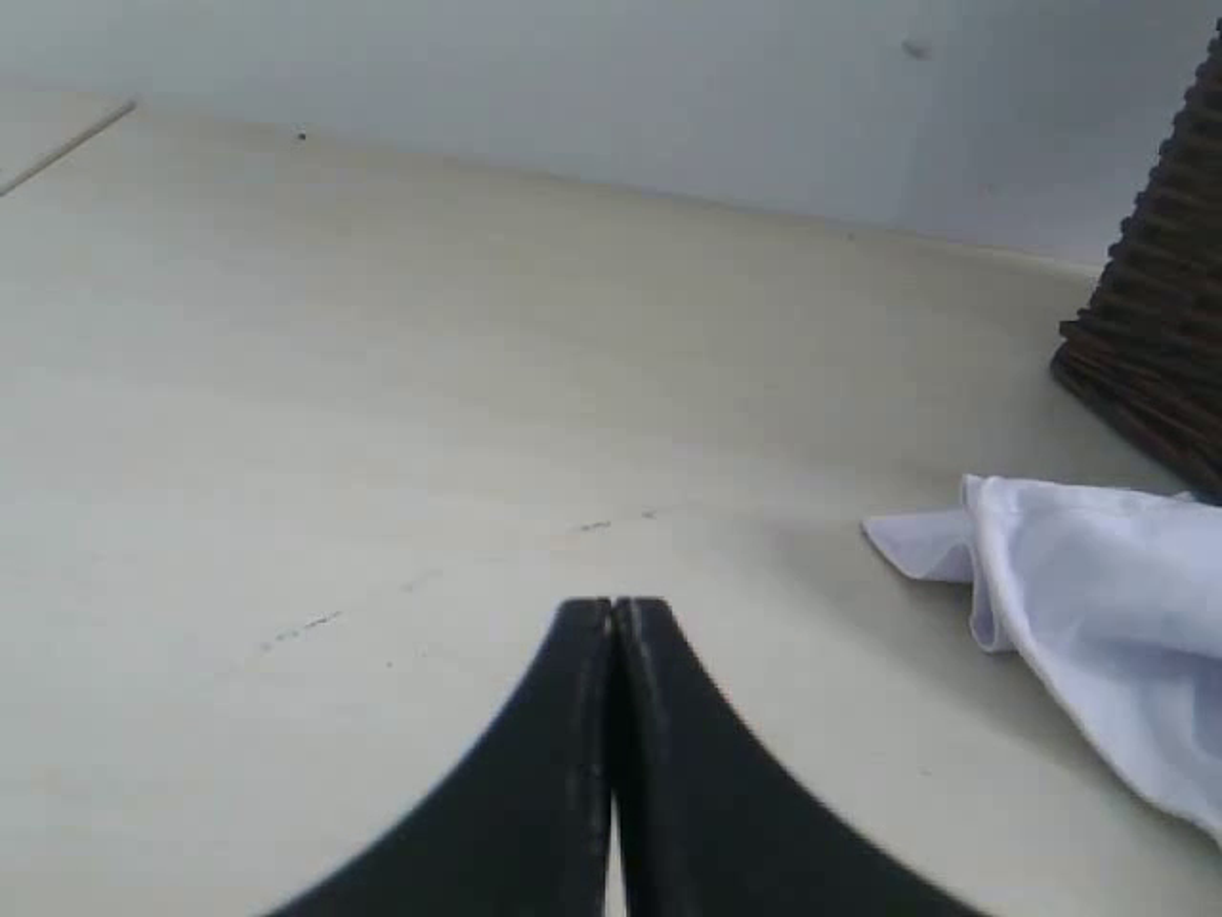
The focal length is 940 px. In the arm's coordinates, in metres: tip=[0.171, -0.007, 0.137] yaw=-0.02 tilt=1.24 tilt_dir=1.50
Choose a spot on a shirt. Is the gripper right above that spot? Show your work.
Shirt: pixel (1089, 595)
Spot straight below the gripper: below the image
Error right in the image ≈ 0.189 m
Error up in the image ≈ 0.145 m
Image right, in the arm's axes = (cos(yaw), sin(yaw)) = (cos(-0.02), sin(-0.02)) = (1.000, -0.020)
Image up, in the arm's axes = (-sin(yaw), cos(yaw)) = (0.020, 1.000)
Move = error right × image right + error up × image up = 0.189 × (1.000, -0.020) + 0.145 × (0.020, 1.000) = (0.192, 0.141) m
New position = tip + move = (0.171, -0.007) + (0.192, 0.141) = (0.363, 0.134) m
Length of the move = √(0.192² + 0.141²) = 0.238 m
Lined up (within 0.02 m)? 0.238 ≥ 0.02, so no
